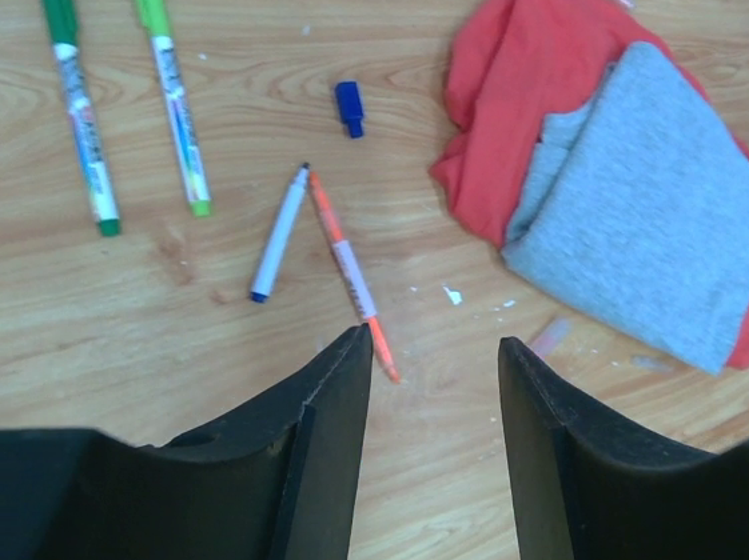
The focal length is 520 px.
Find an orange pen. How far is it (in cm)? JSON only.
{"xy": [350, 271], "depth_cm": 31.1}
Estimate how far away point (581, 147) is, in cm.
34.6
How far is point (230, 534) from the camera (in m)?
0.058
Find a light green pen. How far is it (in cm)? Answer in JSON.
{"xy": [171, 86], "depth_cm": 27.9}
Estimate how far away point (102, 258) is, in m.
0.270
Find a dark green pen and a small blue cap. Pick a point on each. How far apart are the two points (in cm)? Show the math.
Dark green pen: pixel (78, 98), depth ~ 26.4 cm
Small blue cap: pixel (350, 107), depth ~ 31.7 cm
Gap in the image plane ~ 13.2 cm
Depth gap = 31.7 - 26.4 = 5.3 cm
Total distance = sqrt(gap in the image plane**2 + depth gap**2) = sqrt(13.2**2 + 5.3**2) = 14.2 cm
